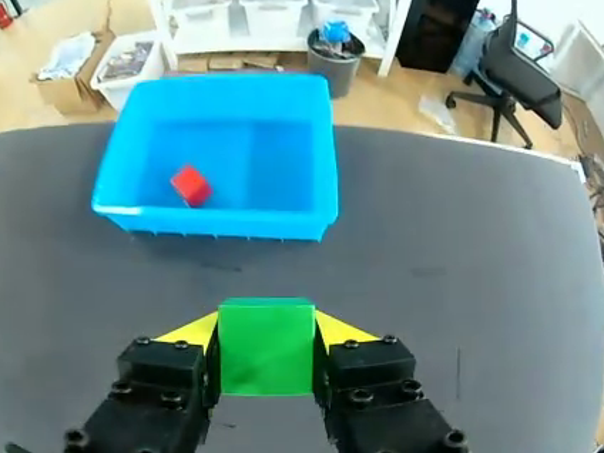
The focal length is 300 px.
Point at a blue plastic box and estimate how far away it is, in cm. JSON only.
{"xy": [257, 131], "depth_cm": 35.5}
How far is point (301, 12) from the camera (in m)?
1.131
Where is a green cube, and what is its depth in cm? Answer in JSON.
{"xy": [265, 331], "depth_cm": 9.3}
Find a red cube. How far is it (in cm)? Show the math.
Position in the image: (190, 184)
Edge pixels: (179, 171), (204, 202)
Size in the image = √((204 - 179)² + (202 - 171)²) = 40 px
Real size ≈ 4.2 cm
Depth = focal length · real size / size in the image = 300 · 4.2 / 40 = 31.5 cm
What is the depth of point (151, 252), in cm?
29.7
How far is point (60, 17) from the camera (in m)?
1.841
